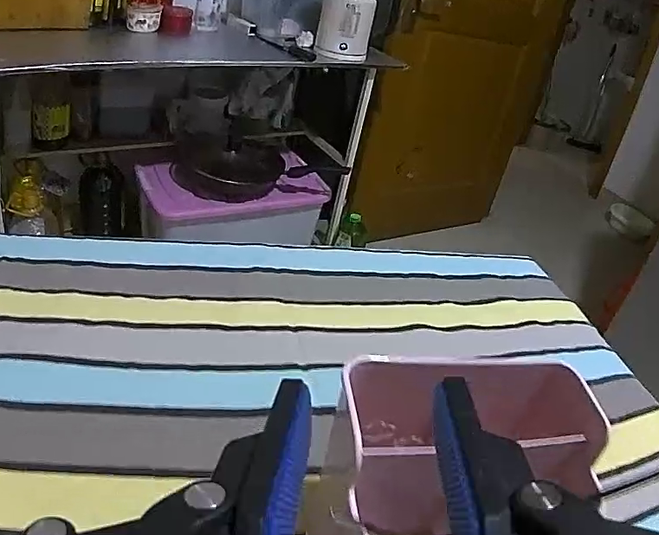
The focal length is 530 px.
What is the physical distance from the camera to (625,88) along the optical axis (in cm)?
343.9

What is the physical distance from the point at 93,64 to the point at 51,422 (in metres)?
0.89

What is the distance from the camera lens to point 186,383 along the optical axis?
407 millimetres

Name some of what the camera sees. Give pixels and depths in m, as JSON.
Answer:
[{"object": "kettle", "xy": [350, 13], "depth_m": 1.267}, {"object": "table stand steel shelves", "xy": [168, 61], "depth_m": 1.089}, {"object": "pink two-compartment utensil holder", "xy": [516, 407], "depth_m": 0.312}, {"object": "striped tablecloth", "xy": [73, 355], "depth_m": 0.400}]

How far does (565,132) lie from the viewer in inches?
141.90

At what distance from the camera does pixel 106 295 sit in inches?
18.95

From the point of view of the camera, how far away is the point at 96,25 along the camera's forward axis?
1280mm

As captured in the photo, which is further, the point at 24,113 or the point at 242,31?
the point at 242,31

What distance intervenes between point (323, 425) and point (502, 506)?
33.3cm

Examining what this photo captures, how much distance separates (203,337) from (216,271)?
0.11 m

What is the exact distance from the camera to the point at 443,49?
1620 millimetres

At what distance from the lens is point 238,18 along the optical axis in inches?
58.80

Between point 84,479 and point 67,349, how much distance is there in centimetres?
12.7

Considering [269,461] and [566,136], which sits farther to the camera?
[566,136]

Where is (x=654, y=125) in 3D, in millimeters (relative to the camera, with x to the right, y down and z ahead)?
(1852, -813, 2573)

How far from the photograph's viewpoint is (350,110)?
1.59 m

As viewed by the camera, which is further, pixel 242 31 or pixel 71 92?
pixel 242 31

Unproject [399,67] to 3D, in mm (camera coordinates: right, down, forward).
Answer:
(193, -568, 1428)
